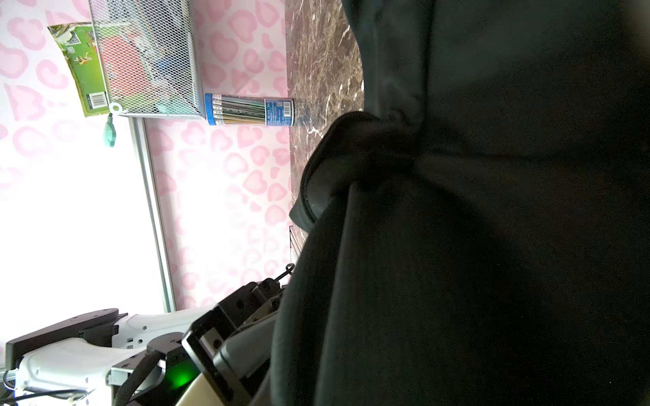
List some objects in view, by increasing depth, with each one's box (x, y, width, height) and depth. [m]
- green book: [48, 23, 61, 94], 0.483 m
- silver mesh basket: [89, 0, 115, 119], 0.509 m
- pencil tube: [204, 93, 90, 33], 0.535 m

